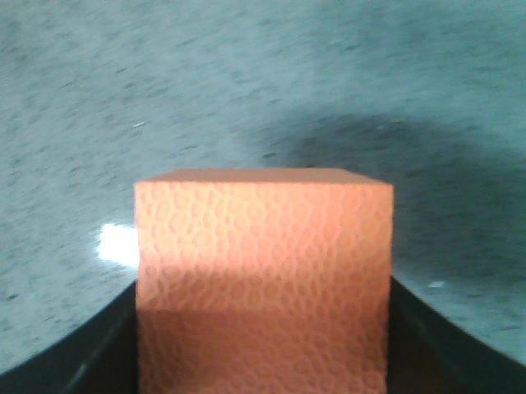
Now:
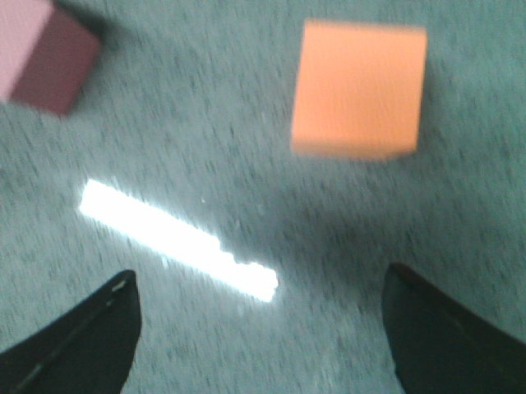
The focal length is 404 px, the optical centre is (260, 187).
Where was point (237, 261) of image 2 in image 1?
out of view
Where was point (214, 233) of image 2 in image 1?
out of view
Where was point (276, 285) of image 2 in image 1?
out of view
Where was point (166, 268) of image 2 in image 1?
out of view
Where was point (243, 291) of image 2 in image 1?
out of view
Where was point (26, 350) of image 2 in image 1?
on the gripper
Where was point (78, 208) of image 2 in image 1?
out of view
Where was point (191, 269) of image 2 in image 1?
out of view
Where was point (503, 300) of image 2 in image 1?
out of view
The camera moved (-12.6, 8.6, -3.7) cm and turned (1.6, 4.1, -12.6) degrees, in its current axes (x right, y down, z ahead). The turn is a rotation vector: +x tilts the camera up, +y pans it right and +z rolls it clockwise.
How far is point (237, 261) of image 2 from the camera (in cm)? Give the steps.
Match in image 1: out of view, so can't triangulate
Depth by eye ≈ 26.2 cm
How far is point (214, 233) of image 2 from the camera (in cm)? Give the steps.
Match in image 1: out of view, so can't triangulate
Depth by eye ≈ 26.3 cm
